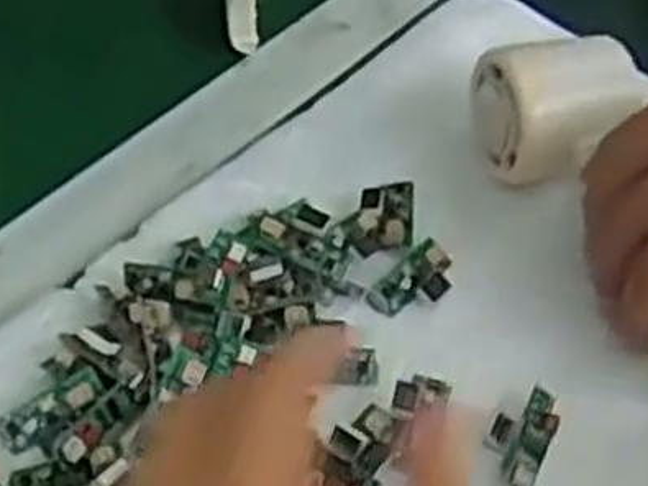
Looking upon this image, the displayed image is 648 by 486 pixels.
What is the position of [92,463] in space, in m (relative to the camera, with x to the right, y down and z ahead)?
(-0.078, 0.074, 0.375)

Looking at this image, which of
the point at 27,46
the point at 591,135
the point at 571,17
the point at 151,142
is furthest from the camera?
the point at 27,46

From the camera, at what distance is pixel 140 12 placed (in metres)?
0.938

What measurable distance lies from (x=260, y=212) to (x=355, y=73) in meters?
0.109

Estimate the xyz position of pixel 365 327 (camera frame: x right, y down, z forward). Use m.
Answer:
(0.015, 0.032, 0.424)

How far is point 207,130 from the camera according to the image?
50.1 cm

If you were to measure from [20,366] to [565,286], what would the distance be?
20.7 cm

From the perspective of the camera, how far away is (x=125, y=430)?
389 millimetres

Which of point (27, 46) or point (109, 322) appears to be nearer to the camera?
point (109, 322)

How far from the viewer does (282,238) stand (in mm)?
436

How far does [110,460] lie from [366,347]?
0.342ft

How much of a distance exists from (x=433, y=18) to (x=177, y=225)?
0.590ft

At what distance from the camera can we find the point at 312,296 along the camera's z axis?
423mm

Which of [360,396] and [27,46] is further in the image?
[27,46]

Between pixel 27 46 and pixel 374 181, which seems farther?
pixel 27 46

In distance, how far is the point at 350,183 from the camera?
47.7cm

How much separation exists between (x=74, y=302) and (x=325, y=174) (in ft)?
0.393

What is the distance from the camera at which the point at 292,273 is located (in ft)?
1.394

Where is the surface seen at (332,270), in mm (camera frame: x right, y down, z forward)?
(3, 10, 432)

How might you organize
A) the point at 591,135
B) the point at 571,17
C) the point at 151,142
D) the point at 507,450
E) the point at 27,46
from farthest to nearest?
the point at 27,46, the point at 571,17, the point at 151,142, the point at 591,135, the point at 507,450

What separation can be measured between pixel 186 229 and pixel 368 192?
0.076 meters

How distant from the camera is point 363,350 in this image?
418mm

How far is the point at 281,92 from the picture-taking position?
52.2 centimetres
